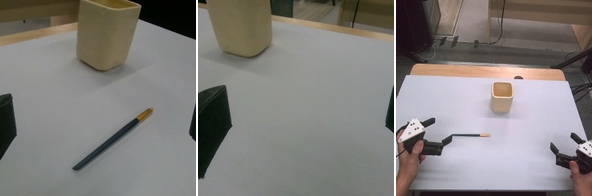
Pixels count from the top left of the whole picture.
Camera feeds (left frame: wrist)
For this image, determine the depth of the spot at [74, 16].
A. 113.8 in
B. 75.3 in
B. 75.3 in

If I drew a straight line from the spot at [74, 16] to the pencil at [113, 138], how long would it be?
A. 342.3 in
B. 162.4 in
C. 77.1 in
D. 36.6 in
C. 77.1 in

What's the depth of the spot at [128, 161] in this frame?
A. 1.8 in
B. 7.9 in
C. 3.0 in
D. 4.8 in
B. 7.9 in

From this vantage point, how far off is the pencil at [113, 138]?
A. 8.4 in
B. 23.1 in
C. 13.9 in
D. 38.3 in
A. 8.4 in

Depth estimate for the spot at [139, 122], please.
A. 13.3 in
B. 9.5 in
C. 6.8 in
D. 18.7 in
B. 9.5 in

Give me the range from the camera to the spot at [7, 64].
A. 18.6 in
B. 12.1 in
B. 12.1 in

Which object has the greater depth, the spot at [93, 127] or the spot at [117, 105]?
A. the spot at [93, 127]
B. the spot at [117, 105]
B. the spot at [117, 105]

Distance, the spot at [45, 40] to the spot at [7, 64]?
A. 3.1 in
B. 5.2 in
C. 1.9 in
B. 5.2 in

